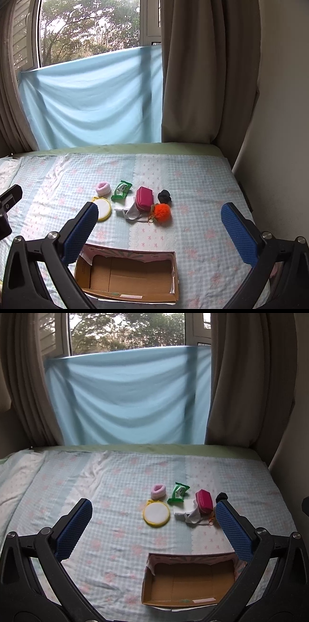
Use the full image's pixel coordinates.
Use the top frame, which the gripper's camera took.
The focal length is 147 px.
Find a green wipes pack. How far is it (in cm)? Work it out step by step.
Location: (121, 190)
Edge pixels: (117, 200), (126, 181)
Size in the image = sqrt((126 - 117)**2 + (200 - 181)**2) = 21 px
Actual size ~ 9.6 cm
Distance from the camera = focal length * actual size / size in the image = 147 * 9.6 / 21 = 67.2 cm
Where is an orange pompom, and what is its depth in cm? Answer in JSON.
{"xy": [162, 212], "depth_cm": 53.2}
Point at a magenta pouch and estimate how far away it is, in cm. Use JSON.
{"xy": [144, 198], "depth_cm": 58.4}
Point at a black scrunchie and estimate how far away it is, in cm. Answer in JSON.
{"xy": [164, 197], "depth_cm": 60.4}
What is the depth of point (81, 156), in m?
0.838
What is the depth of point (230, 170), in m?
0.758
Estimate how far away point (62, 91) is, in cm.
83.4
